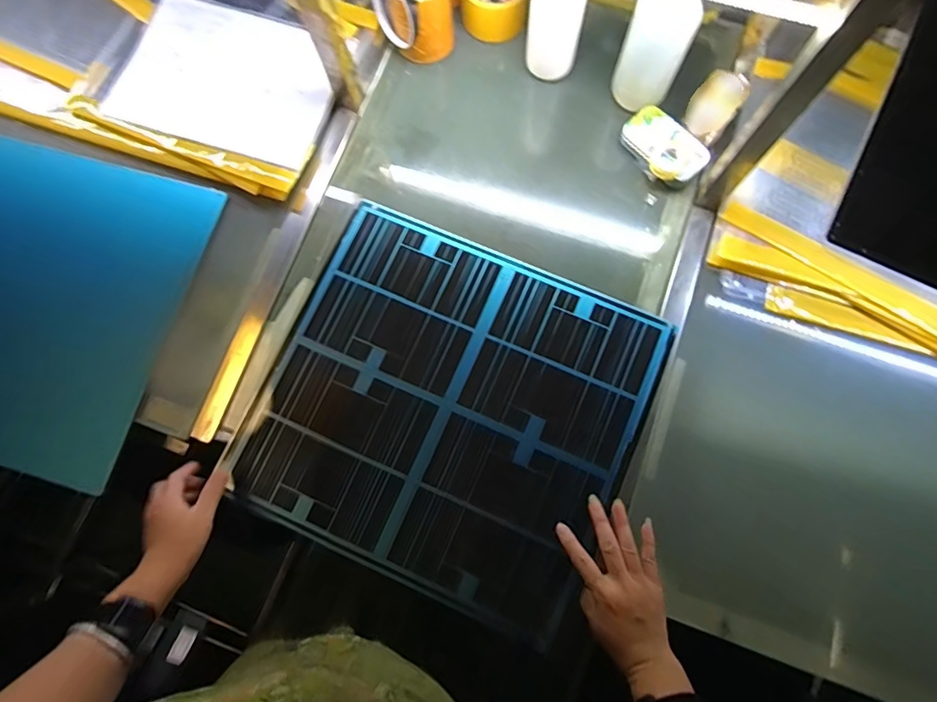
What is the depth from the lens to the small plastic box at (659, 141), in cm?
70.4
